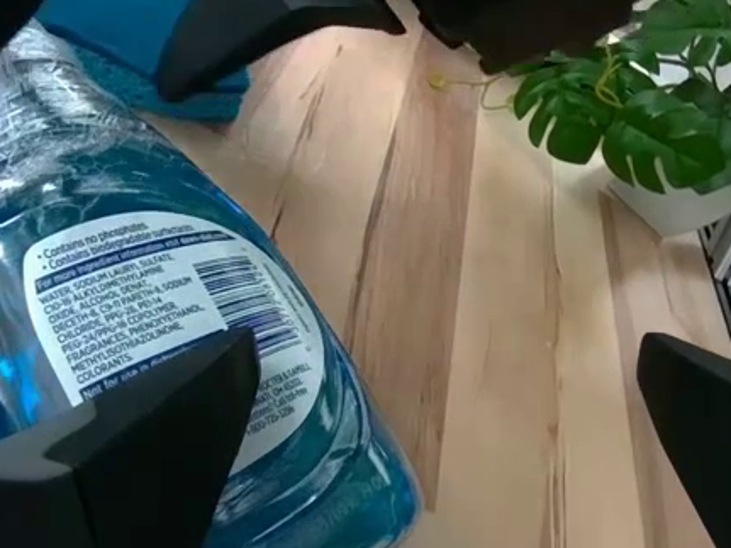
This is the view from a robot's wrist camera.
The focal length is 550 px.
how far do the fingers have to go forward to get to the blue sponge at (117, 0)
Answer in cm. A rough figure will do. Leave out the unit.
11
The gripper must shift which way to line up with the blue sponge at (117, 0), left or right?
left
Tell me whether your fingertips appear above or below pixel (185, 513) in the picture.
above
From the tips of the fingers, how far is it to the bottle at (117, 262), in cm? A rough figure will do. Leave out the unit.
7
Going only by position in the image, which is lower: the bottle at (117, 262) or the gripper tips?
the gripper tips
